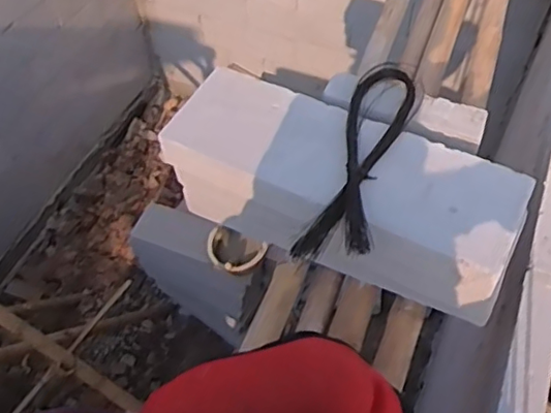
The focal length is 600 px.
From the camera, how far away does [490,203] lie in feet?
3.109

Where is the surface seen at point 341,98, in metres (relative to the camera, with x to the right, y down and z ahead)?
(0.124, -0.203, 1.130)

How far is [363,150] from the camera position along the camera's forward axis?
1.007m

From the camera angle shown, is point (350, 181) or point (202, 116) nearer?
point (350, 181)

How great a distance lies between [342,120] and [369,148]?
0.112m

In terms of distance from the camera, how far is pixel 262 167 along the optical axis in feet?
3.299

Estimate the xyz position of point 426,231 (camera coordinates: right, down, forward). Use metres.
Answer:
(0.230, 0.039, 0.910)

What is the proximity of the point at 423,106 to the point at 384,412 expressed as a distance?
2.145ft

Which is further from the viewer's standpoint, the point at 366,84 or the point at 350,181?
the point at 366,84

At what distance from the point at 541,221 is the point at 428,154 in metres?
0.410

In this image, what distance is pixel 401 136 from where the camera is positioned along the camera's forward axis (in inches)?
40.87

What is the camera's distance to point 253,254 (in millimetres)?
2806

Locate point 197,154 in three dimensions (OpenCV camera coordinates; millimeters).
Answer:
(-143, -96, 1124)

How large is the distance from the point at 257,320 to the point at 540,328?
1.740ft

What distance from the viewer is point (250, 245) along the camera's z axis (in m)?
2.870

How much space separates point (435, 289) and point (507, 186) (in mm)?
205

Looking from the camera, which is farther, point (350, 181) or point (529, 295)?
point (529, 295)

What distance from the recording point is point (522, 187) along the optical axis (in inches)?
38.27

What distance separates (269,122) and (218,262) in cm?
188.0

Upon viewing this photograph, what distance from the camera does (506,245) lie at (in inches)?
35.79

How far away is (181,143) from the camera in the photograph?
1.118 m
